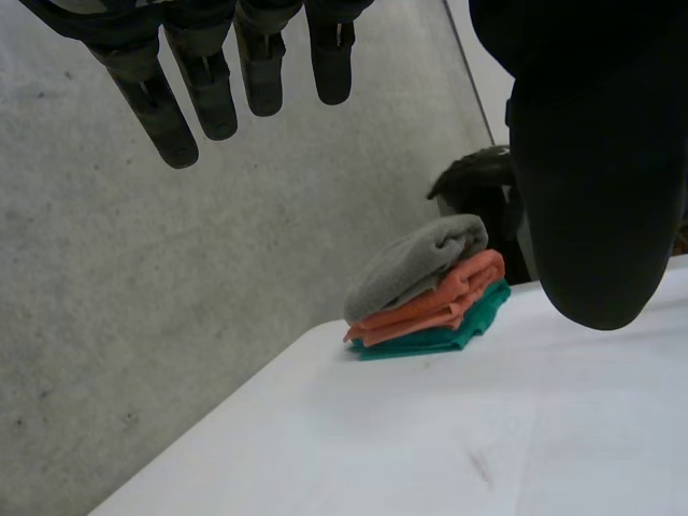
Quick one: depth of point (362, 363)? Use centimetres.
Answer:
The depth is 65.2 cm.
Compared with point (305, 429), is point (485, 71) farther from the camera?
Answer:
yes
Of point (284, 163) and point (297, 457), which sits deeper in the scene?
Answer:
Looks like point (284, 163).
Could you estimate how far point (393, 362) is from the camera? Use centimetres.
Answer:
About 61.1 cm.
